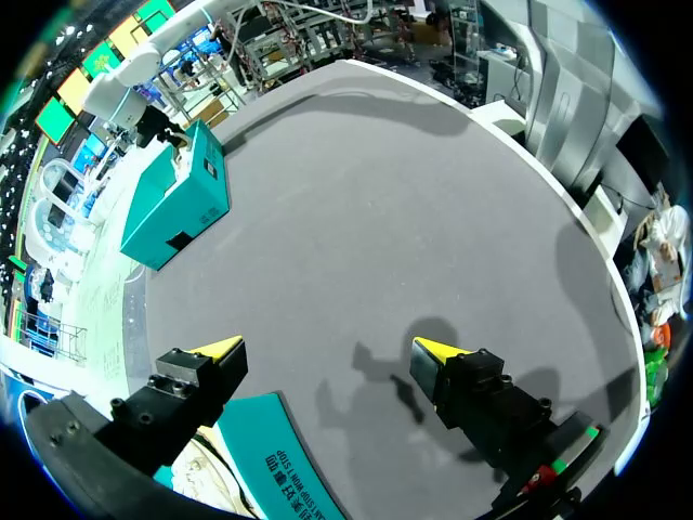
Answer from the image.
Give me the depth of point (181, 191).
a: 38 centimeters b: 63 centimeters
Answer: a: 38 centimeters
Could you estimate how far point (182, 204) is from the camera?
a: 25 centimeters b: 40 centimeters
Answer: b: 40 centimeters
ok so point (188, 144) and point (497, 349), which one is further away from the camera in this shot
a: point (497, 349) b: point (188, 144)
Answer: b: point (188, 144)
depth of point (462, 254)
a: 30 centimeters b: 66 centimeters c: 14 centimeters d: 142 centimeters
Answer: a: 30 centimeters
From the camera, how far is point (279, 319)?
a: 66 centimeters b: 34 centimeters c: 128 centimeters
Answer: b: 34 centimeters
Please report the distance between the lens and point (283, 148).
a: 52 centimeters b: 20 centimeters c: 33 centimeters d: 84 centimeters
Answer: a: 52 centimeters
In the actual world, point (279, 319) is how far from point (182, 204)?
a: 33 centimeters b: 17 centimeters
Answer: a: 33 centimeters
